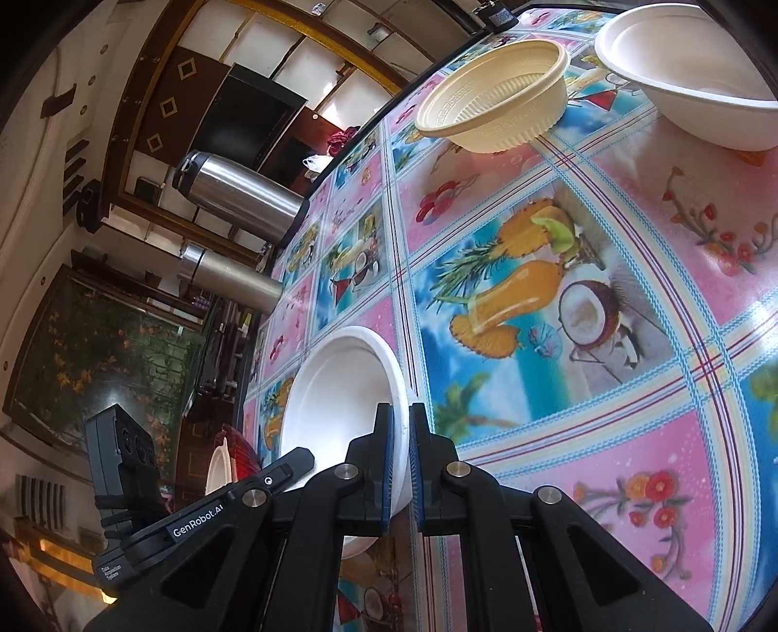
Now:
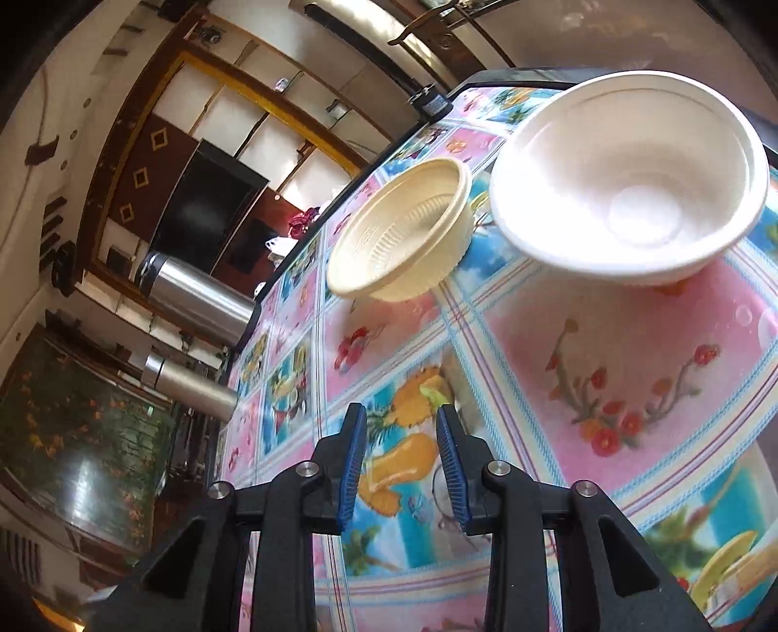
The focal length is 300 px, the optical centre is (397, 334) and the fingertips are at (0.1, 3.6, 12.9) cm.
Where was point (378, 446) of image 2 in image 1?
[484, 280]
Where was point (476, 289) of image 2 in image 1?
[579, 141]
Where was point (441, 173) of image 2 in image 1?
[533, 54]
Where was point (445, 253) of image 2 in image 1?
[544, 109]
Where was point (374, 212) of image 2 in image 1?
[462, 80]
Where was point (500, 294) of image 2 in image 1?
[605, 145]
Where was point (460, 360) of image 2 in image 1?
[574, 192]
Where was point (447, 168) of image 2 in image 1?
[541, 49]
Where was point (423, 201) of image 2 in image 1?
[512, 78]
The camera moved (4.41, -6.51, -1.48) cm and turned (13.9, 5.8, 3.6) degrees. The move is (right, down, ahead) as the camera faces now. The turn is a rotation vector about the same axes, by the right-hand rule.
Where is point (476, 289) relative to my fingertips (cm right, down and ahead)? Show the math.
Match in image 1: (579, 141)
Lens distortion: too large to triangulate
Estimated depth ≈ 18.9 cm
Right of the camera ≈ 5.2 cm
Down from the camera ≈ -2.9 cm
From the fingertips = (right, down, depth) - fingertips = (5.2, -2.9, 18.9) - (0.1, 3.6, 12.9) = (5.1, -6.5, 6.0) cm
If I closed now, would that point be between the fingertips? no
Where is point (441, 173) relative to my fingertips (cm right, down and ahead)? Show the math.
Match in image 1: (533, 54)
Lens distortion: too large to triangulate
Estimated depth ≈ 22.4 cm
Right of the camera ≈ 3.8 cm
Down from the camera ≈ -13.5 cm
From the fingertips = (right, down, depth) - fingertips = (3.8, -13.5, 22.4) - (0.1, 3.6, 12.9) = (3.7, -17.1, 9.5) cm
If I closed now, would that point be between the fingertips? no
